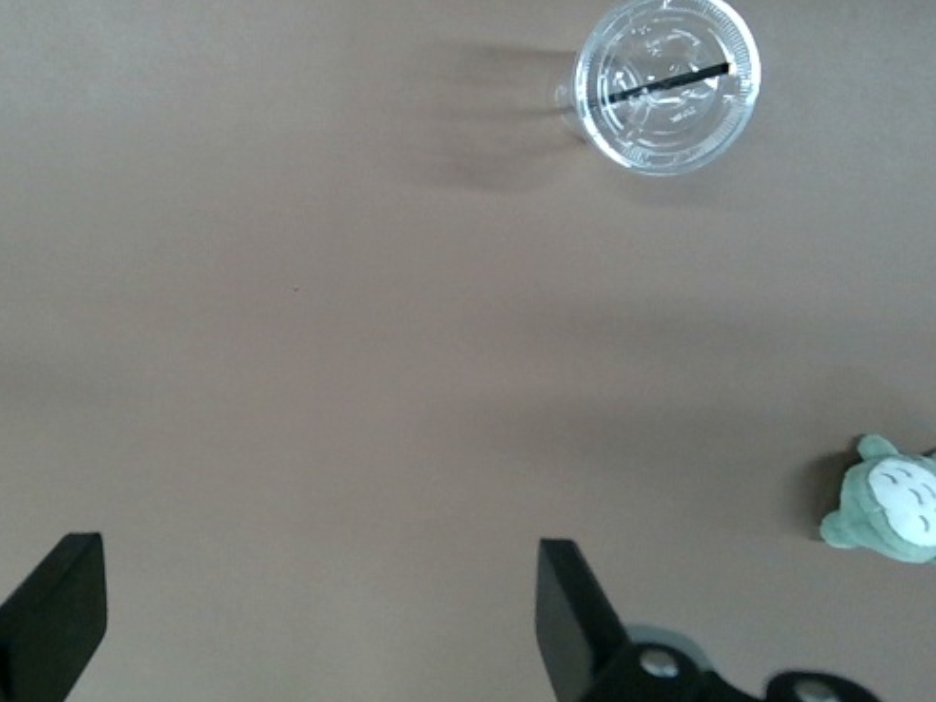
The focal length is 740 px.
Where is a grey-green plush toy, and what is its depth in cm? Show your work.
Location: (908, 508)
Edge pixels: (896, 558), (919, 456)
Apparent size = √((919 − 896)² + (558 − 456)²) = 105 px
Actual size ≈ 7.7 cm
Depth = focal length × actual size / apparent size = 740 × 7.7 / 105 = 54.3 cm
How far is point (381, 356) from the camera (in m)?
0.577
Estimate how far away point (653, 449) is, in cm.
58.6
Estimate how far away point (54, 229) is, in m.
0.563
